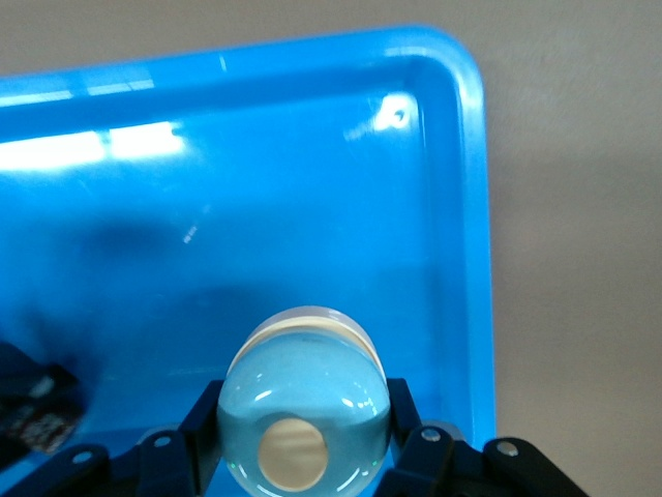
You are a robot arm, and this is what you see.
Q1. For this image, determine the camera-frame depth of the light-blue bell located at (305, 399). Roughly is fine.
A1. Roughly 0.12 m.

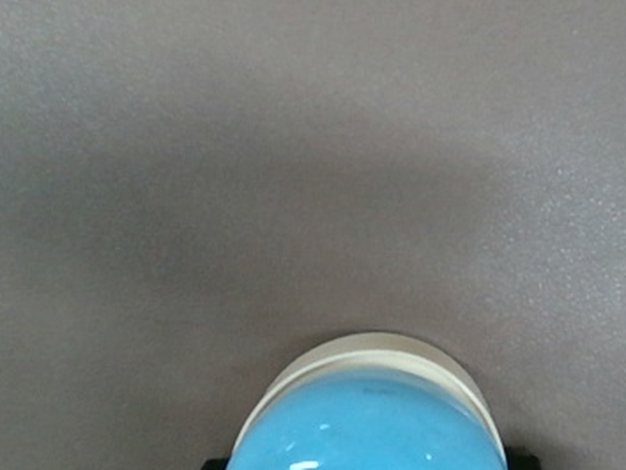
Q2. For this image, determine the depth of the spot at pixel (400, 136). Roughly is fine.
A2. Roughly 0.15 m.

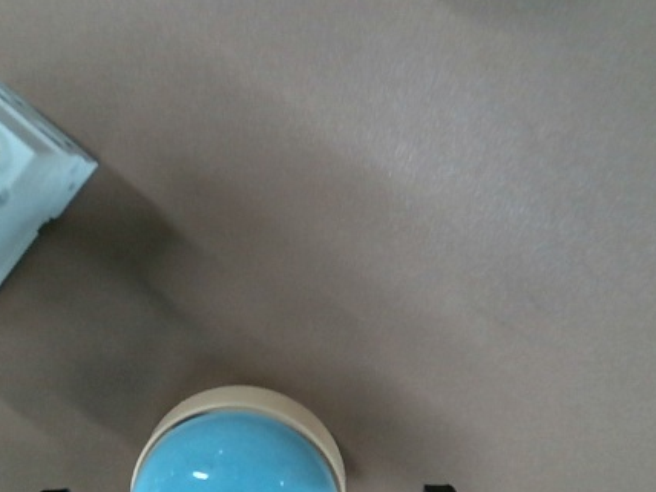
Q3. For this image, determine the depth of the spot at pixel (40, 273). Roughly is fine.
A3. Roughly 0.17 m.

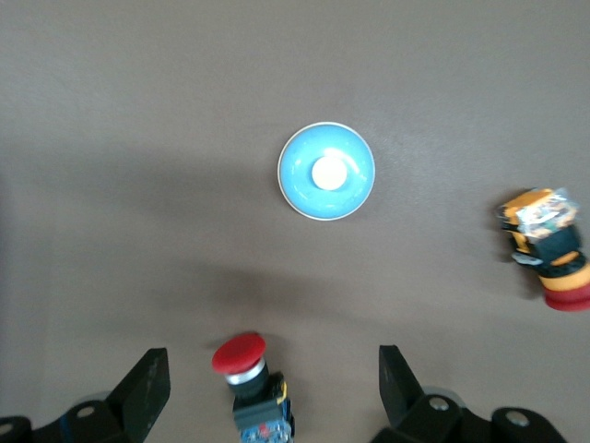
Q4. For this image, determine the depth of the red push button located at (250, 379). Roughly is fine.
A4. Roughly 0.23 m.

